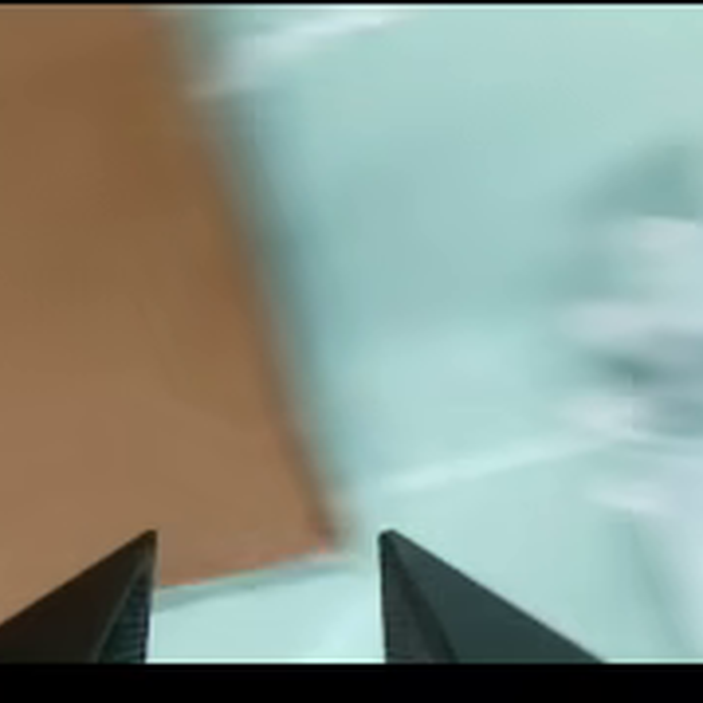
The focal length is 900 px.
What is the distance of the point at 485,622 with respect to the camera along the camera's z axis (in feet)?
0.480

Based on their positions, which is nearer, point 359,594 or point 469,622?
point 469,622

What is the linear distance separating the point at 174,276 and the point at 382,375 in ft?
0.230

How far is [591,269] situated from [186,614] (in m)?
0.174

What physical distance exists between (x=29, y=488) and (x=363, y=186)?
0.166 m

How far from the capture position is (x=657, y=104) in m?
0.208

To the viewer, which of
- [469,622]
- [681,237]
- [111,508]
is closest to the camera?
[469,622]

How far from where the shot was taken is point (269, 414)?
0.267 meters

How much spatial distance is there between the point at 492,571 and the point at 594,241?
95mm

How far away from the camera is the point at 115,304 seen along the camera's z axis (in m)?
0.278

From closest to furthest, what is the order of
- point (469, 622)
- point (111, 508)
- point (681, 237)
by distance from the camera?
point (469, 622) → point (681, 237) → point (111, 508)

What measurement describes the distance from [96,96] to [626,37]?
0.145 m

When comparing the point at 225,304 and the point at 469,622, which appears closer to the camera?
the point at 469,622

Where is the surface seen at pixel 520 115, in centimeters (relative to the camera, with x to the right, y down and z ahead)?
(4.0, -5.6, 22.2)

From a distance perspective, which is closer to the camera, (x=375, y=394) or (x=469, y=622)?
(x=469, y=622)

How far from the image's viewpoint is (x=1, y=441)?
1.020ft

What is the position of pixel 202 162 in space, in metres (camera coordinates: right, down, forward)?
(-0.042, -0.054, 0.255)

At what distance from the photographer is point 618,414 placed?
0.230m

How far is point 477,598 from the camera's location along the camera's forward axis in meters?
0.157

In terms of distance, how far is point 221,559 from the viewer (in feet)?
0.944

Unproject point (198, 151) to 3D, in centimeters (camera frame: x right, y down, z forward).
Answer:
(-4.3, -5.7, 25.5)

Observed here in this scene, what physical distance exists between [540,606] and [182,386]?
0.401 ft

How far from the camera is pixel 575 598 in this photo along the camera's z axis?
0.248 m
